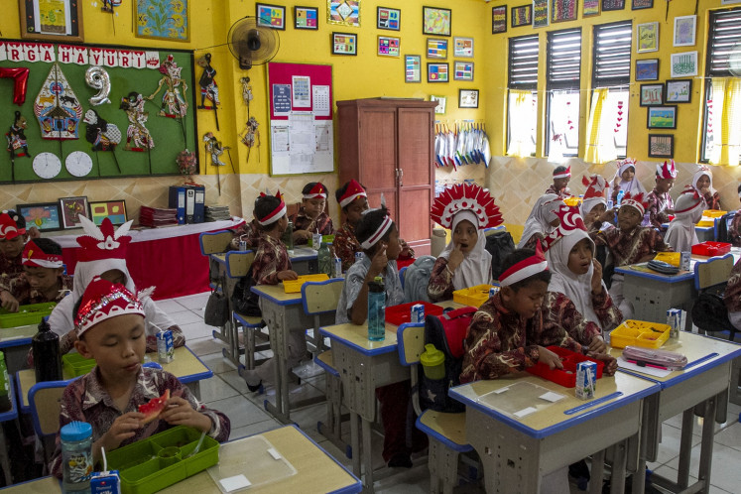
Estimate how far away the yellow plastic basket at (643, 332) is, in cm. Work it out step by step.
Edge pixels: (609, 334), (670, 333)
Physical size ≈ 29.1 cm
Size in the image = sqrt((670 - 609)^2 + (334 - 333)^2) = 61 px
Focal length ≈ 630 px
Distance from the camera = focal length * physical size / size in the image = 630 * 29.1 / 61 = 300.5 cm
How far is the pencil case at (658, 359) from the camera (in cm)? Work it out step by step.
Edge pixels: (622, 353), (687, 362)
Physical size ≈ 29.1 cm
Size in the image = sqrt((687 - 622)^2 + (362 - 353)^2) = 66 px
Distance from the camera = focal length * physical size / size in the image = 630 * 29.1 / 66 = 277.8 cm
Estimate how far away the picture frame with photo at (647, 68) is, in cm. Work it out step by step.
Edge pixels: (635, 70), (658, 70)
Physical size ≈ 31.9 cm
Size in the image = 658 - 635 = 23 px
Distance from the camera = focal length * physical size / size in the image = 630 * 31.9 / 23 = 873.8 cm
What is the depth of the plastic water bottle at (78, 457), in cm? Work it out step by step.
Edge pixels: (75, 421), (77, 493)
Physical size ≈ 19.5 cm
Size in the image = sqrt((77 - 75)^2 + (493 - 421)^2) = 72 px
Distance from the camera = focal length * physical size / size in the image = 630 * 19.5 / 72 = 170.6 cm
